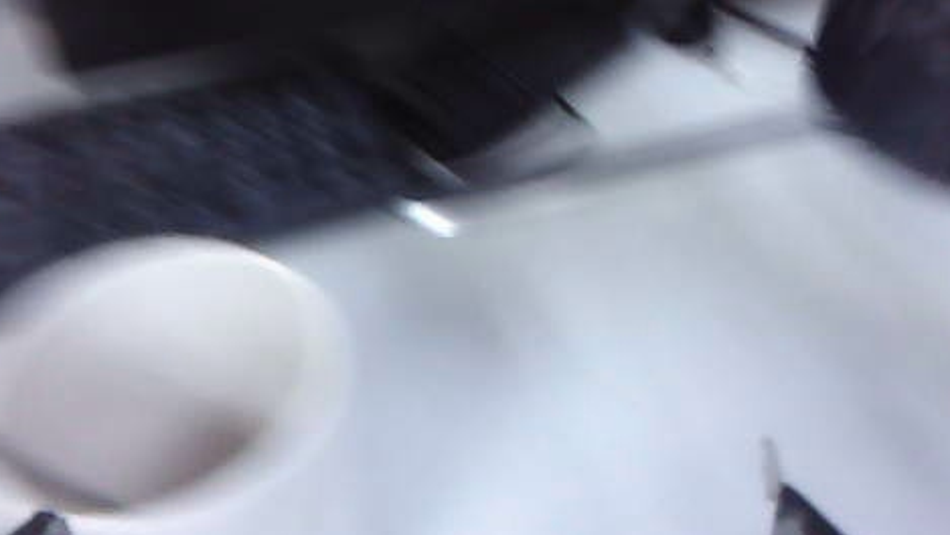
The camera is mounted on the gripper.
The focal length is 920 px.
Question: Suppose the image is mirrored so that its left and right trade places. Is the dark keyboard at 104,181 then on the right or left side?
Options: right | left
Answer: right

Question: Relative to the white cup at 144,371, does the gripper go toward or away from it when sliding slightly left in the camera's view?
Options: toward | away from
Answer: toward

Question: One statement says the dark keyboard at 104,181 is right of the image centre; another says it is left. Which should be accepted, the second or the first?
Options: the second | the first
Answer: the second

